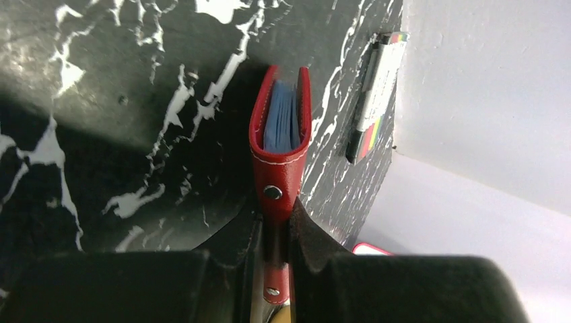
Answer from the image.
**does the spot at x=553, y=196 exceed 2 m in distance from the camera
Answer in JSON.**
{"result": false}

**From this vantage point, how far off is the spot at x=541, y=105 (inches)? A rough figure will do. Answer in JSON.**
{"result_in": 16}

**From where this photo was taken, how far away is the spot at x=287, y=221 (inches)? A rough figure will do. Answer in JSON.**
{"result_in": 4}

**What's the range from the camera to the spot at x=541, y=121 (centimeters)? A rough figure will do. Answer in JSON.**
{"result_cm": 45}

